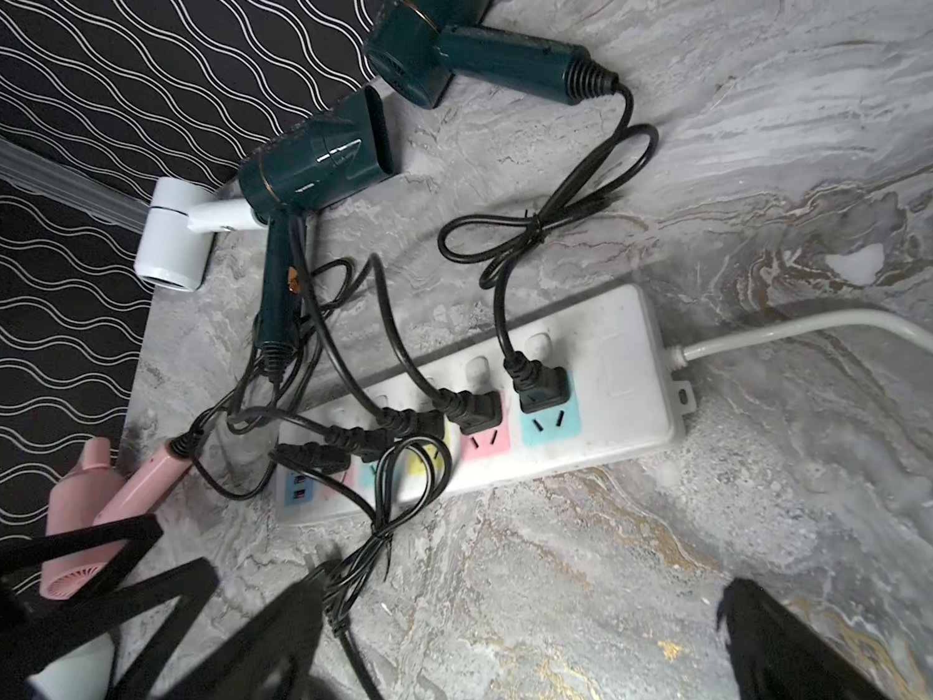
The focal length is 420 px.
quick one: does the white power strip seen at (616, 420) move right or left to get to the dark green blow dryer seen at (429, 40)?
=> left
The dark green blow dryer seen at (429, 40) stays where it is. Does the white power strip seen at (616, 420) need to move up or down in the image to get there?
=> up
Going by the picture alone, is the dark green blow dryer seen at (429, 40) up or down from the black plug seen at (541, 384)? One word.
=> up
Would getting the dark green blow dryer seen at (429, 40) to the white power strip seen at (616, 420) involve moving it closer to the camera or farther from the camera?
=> closer
